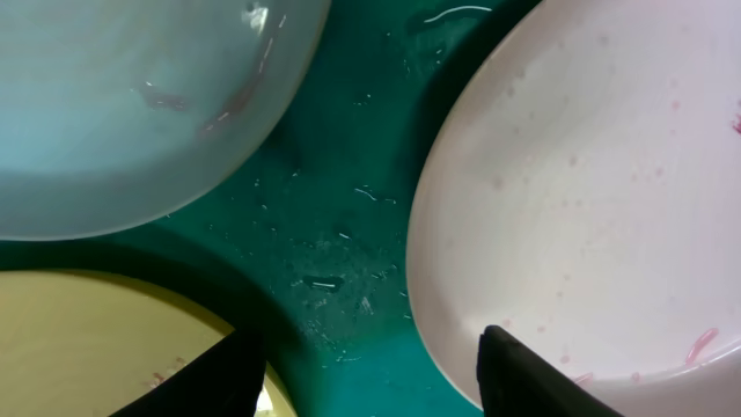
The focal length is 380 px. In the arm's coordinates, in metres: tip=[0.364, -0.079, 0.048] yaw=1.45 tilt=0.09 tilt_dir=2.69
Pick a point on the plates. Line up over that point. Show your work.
Plates: at (579, 174)
Spot straight below the gripper: (365, 249)
Error right in the image ~ 0.075 m
Error up in the image ~ 0.031 m
Image right, in the arm's axes = (cos(yaw), sin(yaw)) = (cos(1.45), sin(1.45)) = (0.121, 0.993)
Image up, in the arm's axes = (-sin(yaw), cos(yaw)) = (-0.993, 0.121)
Move = error right * image right + error up * image up = 0.075 * (0.121, 0.993) + 0.031 * (-0.993, 0.121) = (-0.022, 0.078) m
New position = tip + move = (0.364, -0.079) + (-0.022, 0.078) = (0.342, -0.001) m
Length of the move = sqrt((-0.022)**2 + 0.078**2) = 0.081 m
Lined up before the move (within 0.02 m)? 0.081 >= 0.02, so no
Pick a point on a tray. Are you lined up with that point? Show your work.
Tray: at (336, 209)
Spot straight below the gripper: (365, 249)
Error right in the image ~ -0.011 m
Error up in the image ~ 0.016 m
Image right, in the arm's axes = (cos(yaw), sin(yaw)) = (cos(1.45), sin(1.45)) = (0.121, 0.993)
Image up, in the arm's axes = (-sin(yaw), cos(yaw)) = (-0.993, 0.121)
Move = error right * image right + error up * image up = -0.011 * (0.121, 0.993) + 0.016 * (-0.993, 0.121) = (-0.017, -0.009) m
New position = tip + move = (0.364, -0.079) + (-0.017, -0.009) = (0.347, -0.088) m
Length of the move = sqrt((-0.017)**2 + (-0.009)**2) = 0.019 m
Lined up (within 0.02 m)? 0.019 < 0.02, so yes
